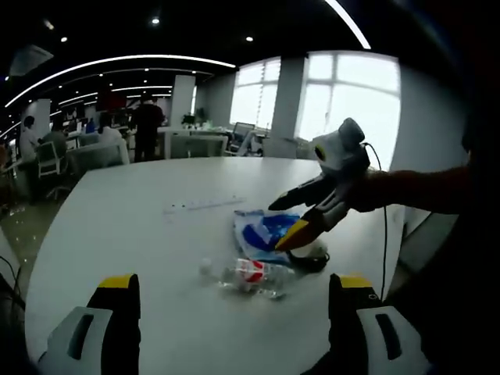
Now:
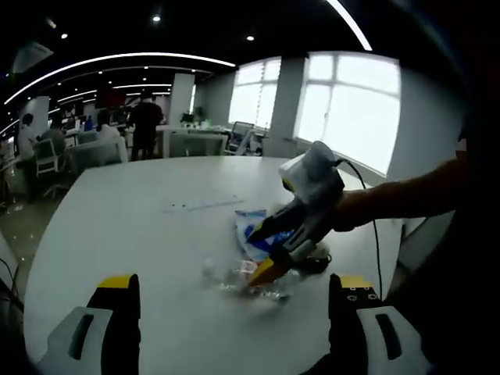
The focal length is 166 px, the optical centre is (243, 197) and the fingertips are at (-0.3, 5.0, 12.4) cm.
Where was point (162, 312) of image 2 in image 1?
[161, 311]
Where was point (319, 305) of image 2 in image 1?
[319, 305]
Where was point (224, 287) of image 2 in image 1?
[222, 285]
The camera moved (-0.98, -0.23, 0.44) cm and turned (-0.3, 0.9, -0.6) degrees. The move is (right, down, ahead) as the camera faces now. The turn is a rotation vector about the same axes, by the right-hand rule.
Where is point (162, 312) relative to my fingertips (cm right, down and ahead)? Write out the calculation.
Same point in image 1: (161, 311)
Lens distortion: too large to triangulate
Estimated depth ≈ 20.2 cm
Right of the camera ≈ -13.5 cm
Down from the camera ≈ 19.3 cm
Offset = (right, down, depth) - fingertips = (-13.5, 19.3, 20.2) - (-0.3, 5.0, 12.4) = (-13.2, 14.3, 7.8) cm
Would the fingertips close on that exact spot? no
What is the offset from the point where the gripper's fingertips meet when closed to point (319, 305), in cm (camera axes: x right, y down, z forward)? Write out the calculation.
Same point in image 1: (319, 305)
Lens distortion: too large to triangulate
Estimated depth ≈ 24.1 cm
Right of the camera ≈ 14.6 cm
Down from the camera ≈ 20.6 cm
Offset = (right, down, depth) - fingertips = (14.6, 20.6, 24.1) - (-0.3, 5.0, 12.4) = (14.9, 15.6, 11.7) cm
Would the fingertips close on that exact spot? no
